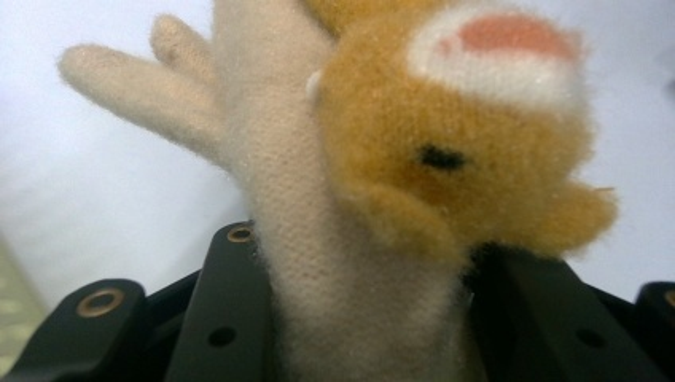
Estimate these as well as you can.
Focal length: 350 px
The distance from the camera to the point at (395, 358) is 0.069 m.
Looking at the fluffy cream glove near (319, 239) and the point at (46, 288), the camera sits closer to the fluffy cream glove near (319, 239).
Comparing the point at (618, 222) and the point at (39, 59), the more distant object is the point at (39, 59).
